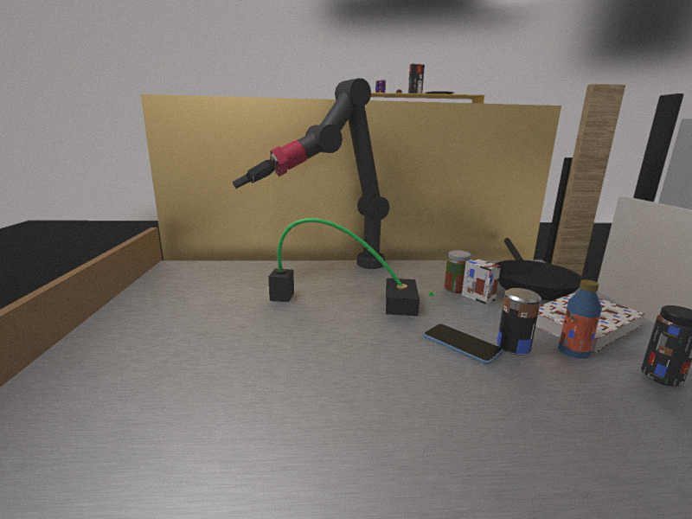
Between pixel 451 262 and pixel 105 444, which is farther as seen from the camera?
pixel 451 262

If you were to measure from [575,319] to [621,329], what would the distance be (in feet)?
0.597

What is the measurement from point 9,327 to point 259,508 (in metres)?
0.555

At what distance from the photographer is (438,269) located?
123.7cm

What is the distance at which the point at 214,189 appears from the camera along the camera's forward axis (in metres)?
1.270

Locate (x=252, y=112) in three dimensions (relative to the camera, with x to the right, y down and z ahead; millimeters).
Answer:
(-302, -474, 1202)

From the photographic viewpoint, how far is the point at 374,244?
1.219m

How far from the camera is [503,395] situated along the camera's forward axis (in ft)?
2.079

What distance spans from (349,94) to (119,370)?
2.764 ft

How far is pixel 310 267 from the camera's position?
1.229 meters

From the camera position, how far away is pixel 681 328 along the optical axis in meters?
0.632

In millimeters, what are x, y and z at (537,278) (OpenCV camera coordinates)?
(598, 58, 1166)

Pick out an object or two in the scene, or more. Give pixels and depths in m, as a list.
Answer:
- pan (537,276): 1.180 m
- bottle (580,321): 0.726 m
- can (518,321): 0.729 m
- jar (456,271): 1.027 m

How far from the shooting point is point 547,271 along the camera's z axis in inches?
46.00

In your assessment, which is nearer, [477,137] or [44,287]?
[44,287]

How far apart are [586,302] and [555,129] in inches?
32.12

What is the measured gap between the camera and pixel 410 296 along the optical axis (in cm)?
90.5

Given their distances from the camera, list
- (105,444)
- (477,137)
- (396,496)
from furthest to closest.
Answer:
(477,137) → (105,444) → (396,496)
